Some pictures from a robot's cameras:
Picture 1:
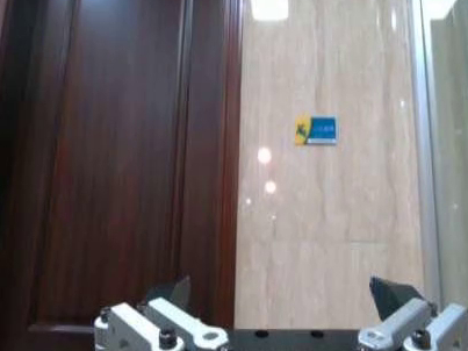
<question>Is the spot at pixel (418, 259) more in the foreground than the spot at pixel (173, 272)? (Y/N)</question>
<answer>Y</answer>
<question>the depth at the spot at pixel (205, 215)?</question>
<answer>1145 mm</answer>
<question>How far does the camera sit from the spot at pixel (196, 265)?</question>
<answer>1124 mm</answer>
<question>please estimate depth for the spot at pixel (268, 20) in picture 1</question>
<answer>1150 mm</answer>
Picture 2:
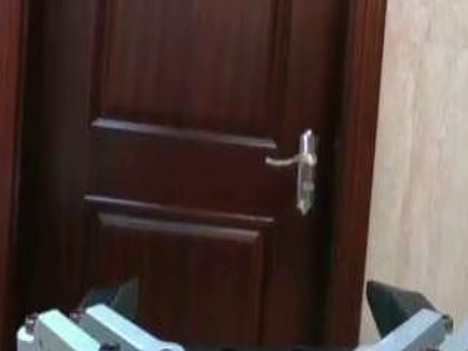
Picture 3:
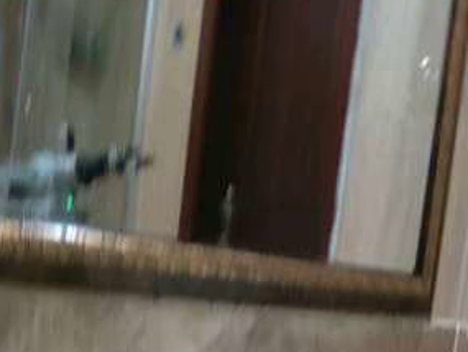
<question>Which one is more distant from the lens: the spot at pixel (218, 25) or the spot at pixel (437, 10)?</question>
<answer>the spot at pixel (218, 25)</answer>
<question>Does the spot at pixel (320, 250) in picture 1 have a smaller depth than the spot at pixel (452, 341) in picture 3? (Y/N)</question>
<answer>N</answer>
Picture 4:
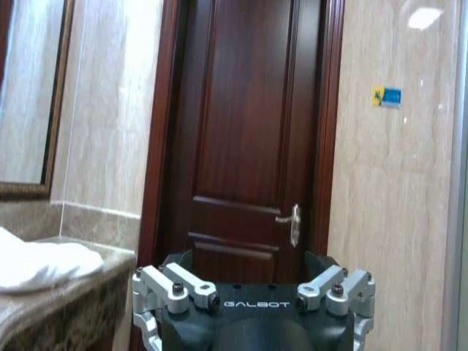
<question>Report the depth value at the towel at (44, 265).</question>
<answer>612 mm</answer>
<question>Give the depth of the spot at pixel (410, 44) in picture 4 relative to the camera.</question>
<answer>1057 mm</answer>
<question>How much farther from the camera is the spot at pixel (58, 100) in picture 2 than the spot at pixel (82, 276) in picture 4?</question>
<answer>359 mm</answer>
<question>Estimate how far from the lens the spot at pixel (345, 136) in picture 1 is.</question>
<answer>1056 mm</answer>
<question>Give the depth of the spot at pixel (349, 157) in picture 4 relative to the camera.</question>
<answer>1041 mm</answer>
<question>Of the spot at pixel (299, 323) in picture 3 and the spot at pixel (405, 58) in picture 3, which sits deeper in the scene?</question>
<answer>the spot at pixel (405, 58) in picture 3</answer>
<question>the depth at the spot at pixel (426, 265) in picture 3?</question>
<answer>800 mm</answer>
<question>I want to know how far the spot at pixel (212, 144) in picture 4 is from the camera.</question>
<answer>1164 mm</answer>
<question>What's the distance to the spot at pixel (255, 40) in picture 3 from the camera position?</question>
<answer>1207 mm</answer>
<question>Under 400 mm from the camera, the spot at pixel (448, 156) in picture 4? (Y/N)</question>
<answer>N</answer>
